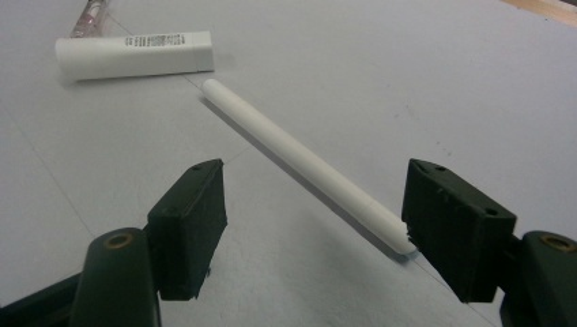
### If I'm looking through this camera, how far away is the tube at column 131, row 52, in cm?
17.6 cm

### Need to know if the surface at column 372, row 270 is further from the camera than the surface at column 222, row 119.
no

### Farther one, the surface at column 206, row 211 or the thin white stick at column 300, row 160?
the thin white stick at column 300, row 160

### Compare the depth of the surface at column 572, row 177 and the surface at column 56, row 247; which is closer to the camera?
the surface at column 56, row 247

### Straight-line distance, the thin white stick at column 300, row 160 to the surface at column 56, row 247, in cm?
11.4 cm

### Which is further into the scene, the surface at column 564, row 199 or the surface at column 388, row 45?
the surface at column 388, row 45

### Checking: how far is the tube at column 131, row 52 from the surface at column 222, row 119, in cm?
6.8 cm

